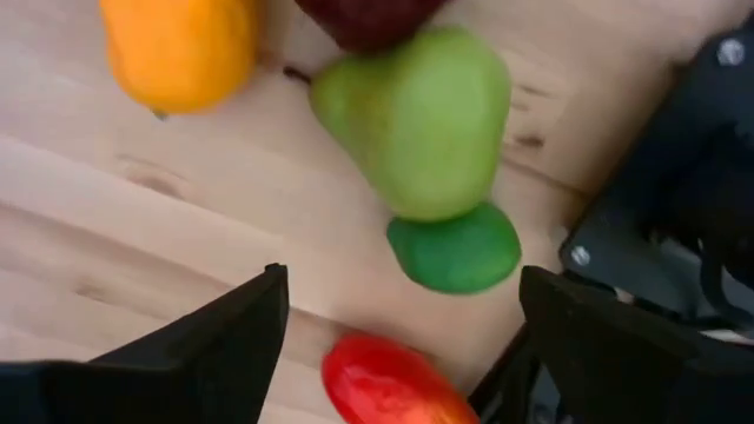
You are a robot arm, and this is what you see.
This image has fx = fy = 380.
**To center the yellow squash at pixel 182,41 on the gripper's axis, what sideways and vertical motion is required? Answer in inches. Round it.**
left: 3 in, up: 3 in

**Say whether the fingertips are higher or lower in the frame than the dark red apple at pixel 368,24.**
lower

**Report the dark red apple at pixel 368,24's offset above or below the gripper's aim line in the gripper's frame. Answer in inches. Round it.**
up: 3 in

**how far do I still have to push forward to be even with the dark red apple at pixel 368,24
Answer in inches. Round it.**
2 in

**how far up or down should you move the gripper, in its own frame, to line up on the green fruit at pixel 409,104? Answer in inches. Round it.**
up: 2 in

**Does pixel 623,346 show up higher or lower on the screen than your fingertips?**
lower

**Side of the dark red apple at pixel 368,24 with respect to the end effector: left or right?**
left

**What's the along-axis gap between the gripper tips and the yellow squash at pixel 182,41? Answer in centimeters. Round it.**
5 cm

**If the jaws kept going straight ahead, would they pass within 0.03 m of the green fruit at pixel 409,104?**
no

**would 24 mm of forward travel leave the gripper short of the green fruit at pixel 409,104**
yes

